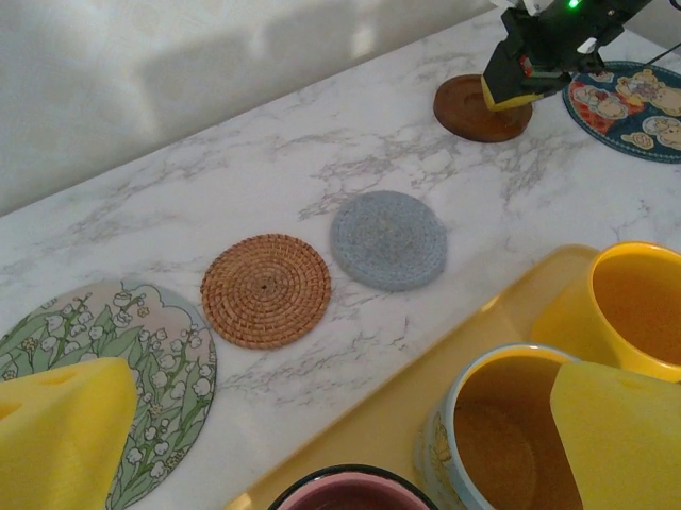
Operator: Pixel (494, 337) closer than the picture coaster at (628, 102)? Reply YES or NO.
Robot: YES
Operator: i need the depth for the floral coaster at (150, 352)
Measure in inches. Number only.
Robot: 12.6
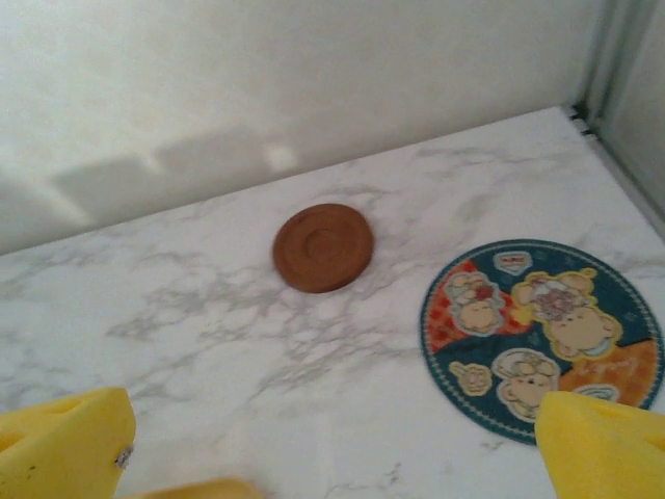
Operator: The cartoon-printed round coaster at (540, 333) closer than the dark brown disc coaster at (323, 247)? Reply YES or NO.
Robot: YES
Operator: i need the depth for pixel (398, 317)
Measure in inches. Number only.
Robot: 14.8
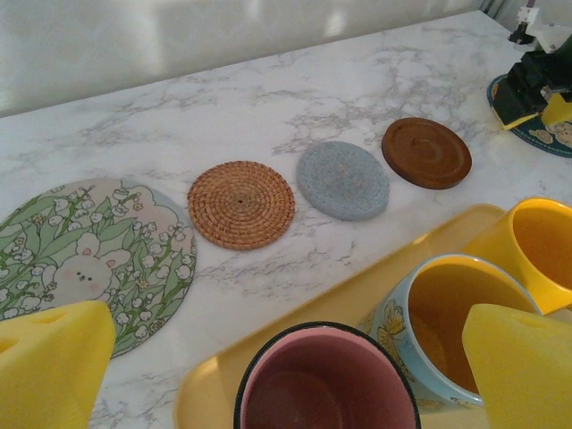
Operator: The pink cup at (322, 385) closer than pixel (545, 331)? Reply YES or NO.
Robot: NO
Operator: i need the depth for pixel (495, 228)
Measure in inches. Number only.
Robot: 10.8
